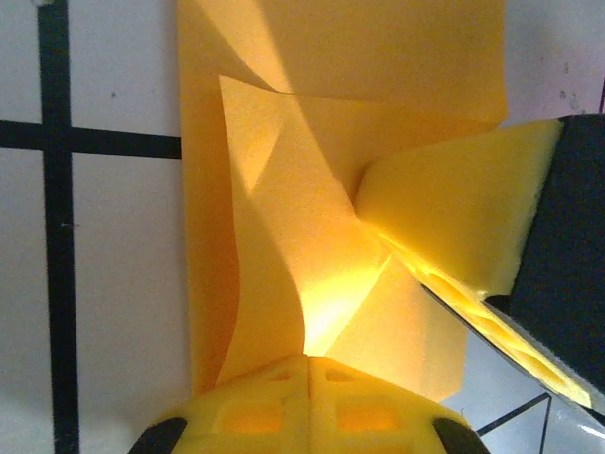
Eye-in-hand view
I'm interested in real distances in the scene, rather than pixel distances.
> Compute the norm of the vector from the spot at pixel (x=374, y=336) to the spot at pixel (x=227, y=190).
approximately 2.4 inches
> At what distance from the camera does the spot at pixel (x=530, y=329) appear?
approximately 2.5 inches
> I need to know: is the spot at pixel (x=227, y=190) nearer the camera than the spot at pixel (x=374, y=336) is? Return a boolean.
true
